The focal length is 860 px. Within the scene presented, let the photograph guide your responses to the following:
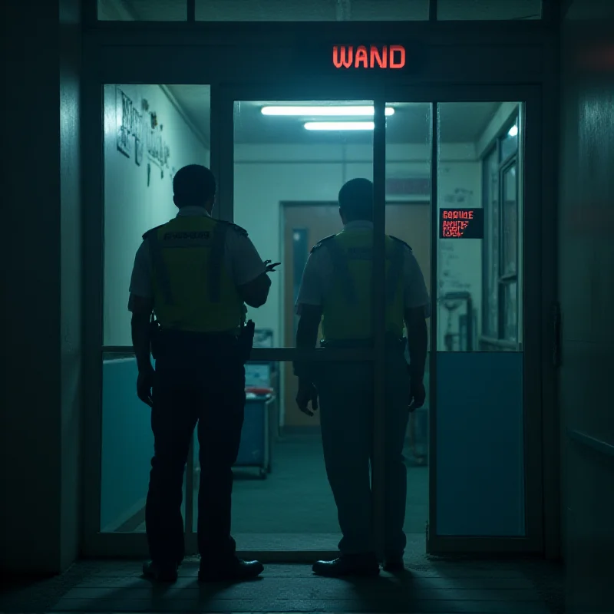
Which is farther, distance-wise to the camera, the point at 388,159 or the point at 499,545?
the point at 388,159

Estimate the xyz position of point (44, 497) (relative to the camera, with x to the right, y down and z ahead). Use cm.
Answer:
(-108, 79, 354)

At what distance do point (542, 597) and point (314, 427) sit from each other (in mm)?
3653

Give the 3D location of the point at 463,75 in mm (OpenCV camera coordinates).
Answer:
(702, -1040, 3855)

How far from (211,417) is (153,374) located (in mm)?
289

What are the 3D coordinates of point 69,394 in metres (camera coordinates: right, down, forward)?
(-1.01, 0.37, 3.66)

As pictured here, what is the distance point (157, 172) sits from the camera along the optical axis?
16.7 ft

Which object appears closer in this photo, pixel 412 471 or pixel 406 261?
pixel 406 261

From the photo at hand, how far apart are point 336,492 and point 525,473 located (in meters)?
0.89

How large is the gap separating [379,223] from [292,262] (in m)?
2.83

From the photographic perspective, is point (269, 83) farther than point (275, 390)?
No

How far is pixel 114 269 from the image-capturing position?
13.4 feet

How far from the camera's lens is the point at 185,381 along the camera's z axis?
330 centimetres

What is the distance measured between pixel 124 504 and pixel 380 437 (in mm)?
1292

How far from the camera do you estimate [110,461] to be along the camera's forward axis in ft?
12.9

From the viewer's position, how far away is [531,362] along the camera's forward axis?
3.88 m

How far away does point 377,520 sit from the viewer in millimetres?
3758

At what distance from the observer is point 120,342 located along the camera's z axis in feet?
14.1

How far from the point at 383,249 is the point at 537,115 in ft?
3.08

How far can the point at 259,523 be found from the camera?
463cm

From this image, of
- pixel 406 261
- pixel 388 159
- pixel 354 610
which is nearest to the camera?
pixel 354 610

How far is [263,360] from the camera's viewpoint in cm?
379

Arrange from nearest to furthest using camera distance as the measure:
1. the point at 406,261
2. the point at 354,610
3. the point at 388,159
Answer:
the point at 354,610 < the point at 406,261 < the point at 388,159
